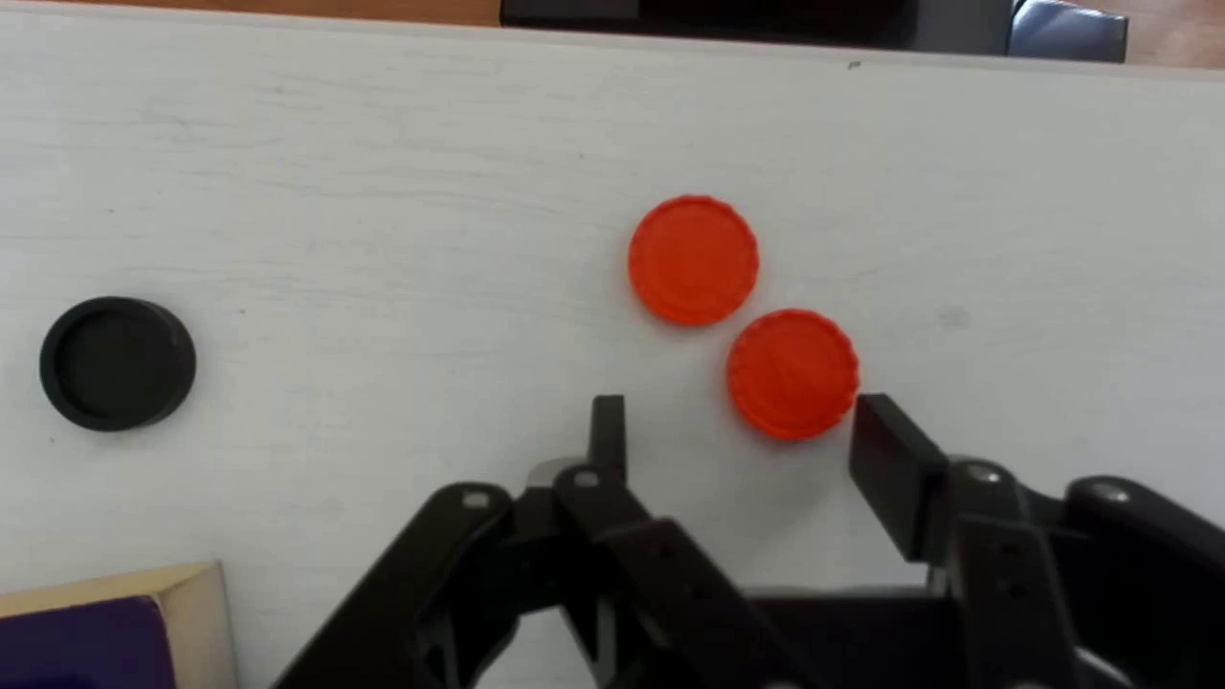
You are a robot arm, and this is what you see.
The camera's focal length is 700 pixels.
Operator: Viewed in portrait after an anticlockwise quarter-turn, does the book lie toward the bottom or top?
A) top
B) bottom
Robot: B
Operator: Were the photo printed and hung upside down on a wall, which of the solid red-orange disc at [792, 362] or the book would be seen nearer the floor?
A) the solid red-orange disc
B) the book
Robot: A
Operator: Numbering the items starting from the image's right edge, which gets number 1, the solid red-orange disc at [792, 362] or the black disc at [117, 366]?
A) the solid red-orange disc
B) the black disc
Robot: A
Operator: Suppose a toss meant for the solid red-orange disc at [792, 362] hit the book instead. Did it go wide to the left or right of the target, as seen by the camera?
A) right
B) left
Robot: B
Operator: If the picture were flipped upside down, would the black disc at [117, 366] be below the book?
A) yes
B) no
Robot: A
